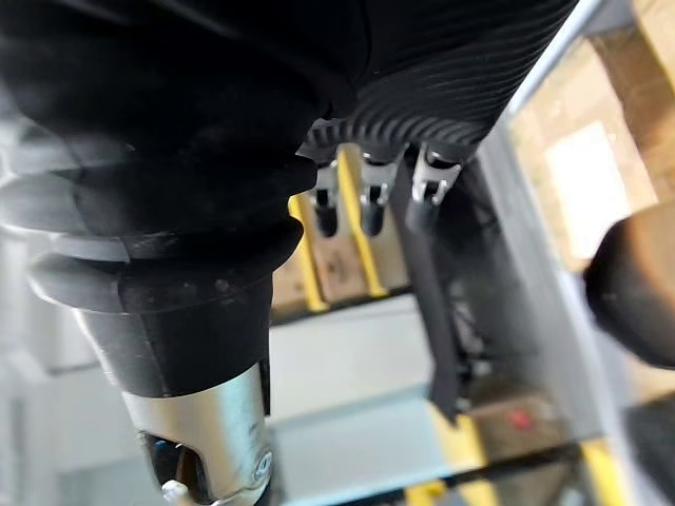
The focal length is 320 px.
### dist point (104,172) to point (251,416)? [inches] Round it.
2 inches.

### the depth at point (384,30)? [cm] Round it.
5 centimetres.

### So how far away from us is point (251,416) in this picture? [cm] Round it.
8 centimetres.

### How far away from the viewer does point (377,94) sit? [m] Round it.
0.07 metres.

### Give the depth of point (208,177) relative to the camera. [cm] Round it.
5 centimetres.

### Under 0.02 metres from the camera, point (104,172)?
No.

